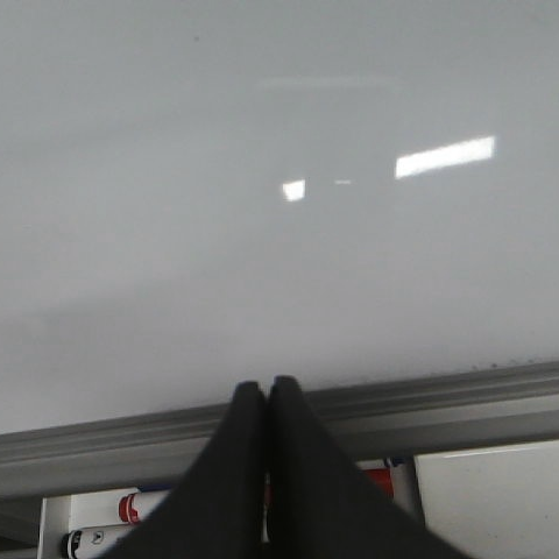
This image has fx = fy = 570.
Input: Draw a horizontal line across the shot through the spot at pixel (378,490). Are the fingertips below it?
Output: No.
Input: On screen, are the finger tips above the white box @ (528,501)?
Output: Yes.
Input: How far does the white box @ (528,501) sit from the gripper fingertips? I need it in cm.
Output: Approximately 24.5 centimeters.
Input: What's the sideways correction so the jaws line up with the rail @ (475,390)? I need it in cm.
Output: 5.3 centimeters right.
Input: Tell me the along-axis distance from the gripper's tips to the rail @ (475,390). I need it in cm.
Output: Approximately 2.7 centimeters.
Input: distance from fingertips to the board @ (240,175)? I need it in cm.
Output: Approximately 6.7 centimeters.
